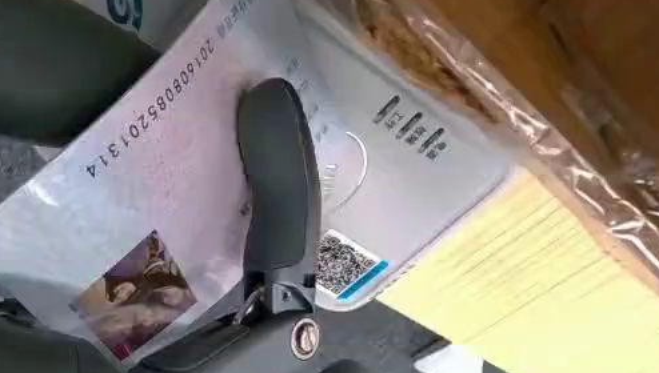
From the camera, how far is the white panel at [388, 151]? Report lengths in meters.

0.161 m

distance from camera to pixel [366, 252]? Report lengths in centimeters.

18.4 cm

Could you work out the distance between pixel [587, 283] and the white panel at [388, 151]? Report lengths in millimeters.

132 mm

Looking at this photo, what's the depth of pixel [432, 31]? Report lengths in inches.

2.6 in

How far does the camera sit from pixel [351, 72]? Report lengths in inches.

5.7 in

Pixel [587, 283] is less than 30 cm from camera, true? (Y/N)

Y

